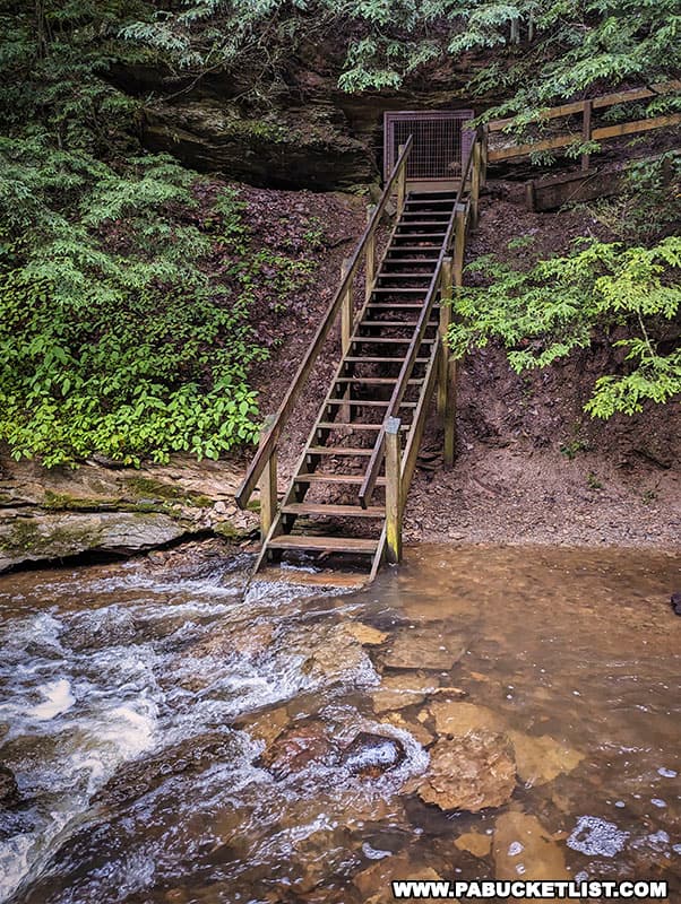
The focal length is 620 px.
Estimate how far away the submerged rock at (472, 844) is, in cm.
283.4
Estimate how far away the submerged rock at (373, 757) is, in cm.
348.6
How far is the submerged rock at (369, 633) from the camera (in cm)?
490.6
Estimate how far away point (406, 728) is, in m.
3.703
